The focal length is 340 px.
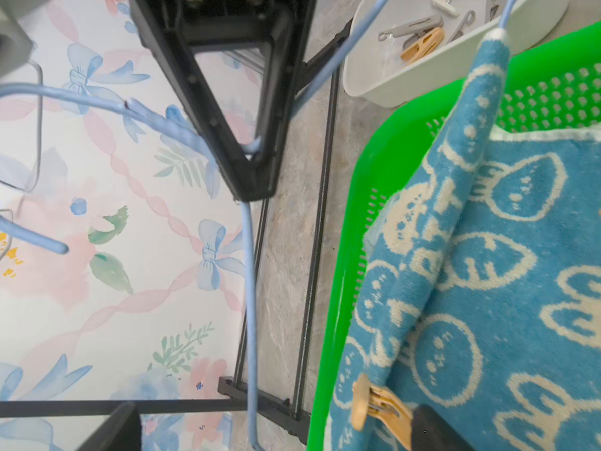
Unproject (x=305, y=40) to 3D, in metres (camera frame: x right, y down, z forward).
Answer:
(0.001, -0.062, 0.122)

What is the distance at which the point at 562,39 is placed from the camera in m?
0.22

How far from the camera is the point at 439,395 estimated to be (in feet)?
0.68

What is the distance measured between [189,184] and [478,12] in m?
0.57

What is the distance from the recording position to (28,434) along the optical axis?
1.546ft

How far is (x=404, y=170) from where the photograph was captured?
0.35 metres

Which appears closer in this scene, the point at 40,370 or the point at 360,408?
the point at 360,408

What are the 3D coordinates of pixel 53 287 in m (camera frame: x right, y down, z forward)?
(-0.406, 0.095, 0.533)

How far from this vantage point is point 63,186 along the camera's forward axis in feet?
1.89

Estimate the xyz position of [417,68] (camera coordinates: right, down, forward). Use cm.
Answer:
(12.4, -15.7, 36.9)

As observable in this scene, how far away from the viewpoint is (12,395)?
47.1cm

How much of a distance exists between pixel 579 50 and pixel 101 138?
696 mm

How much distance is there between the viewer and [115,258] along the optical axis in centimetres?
59.6

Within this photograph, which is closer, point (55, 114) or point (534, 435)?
point (534, 435)

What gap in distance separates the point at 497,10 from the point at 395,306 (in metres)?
0.33

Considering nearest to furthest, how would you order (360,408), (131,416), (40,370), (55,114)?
1. (131,416)
2. (360,408)
3. (40,370)
4. (55,114)

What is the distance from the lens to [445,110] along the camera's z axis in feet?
0.95

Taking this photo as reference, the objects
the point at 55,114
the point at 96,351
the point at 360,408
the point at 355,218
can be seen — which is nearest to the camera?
the point at 360,408

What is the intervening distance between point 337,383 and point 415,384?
5.9 cm

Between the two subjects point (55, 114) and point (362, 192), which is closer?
point (362, 192)

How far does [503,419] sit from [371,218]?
0.19 metres

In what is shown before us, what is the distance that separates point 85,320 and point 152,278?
0.413ft

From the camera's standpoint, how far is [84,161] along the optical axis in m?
0.60
